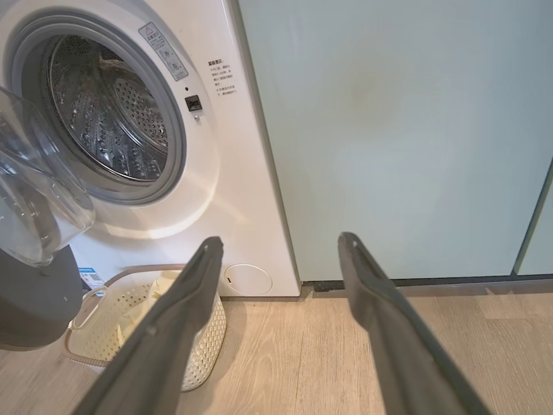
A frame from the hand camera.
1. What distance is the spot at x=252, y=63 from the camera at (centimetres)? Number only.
38.3
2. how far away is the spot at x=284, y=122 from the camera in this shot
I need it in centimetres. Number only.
41.7
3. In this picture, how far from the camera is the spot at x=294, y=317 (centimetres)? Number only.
64.0
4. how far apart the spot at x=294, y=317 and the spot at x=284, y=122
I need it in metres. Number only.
0.437
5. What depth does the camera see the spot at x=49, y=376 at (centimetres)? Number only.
65.3
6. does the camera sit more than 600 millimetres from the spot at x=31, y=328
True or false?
false
